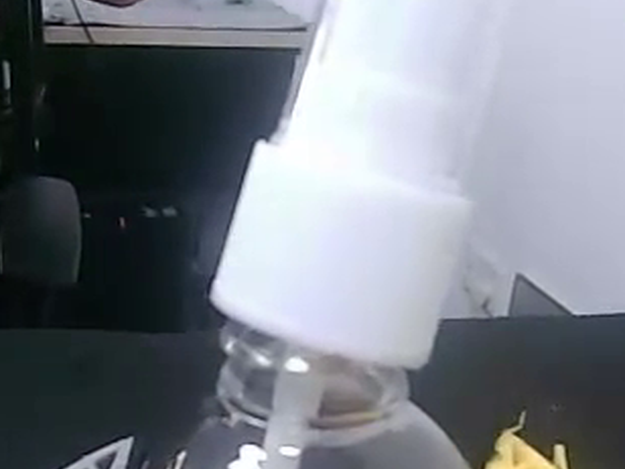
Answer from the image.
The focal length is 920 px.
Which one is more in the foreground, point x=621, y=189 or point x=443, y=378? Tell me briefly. It's point x=443, y=378.
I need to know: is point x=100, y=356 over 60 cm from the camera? no
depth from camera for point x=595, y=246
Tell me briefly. Its depth is about 127.8 cm.
